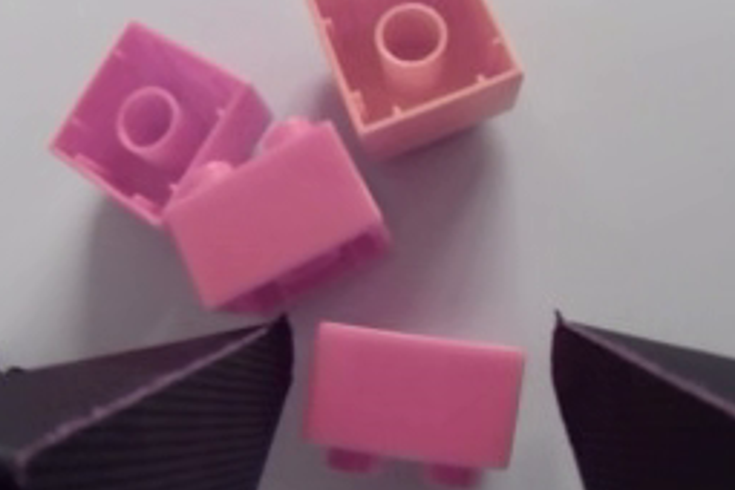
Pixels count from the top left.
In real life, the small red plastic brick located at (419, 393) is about 3.2 cm long.
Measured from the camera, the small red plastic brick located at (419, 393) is 9.3 cm away.
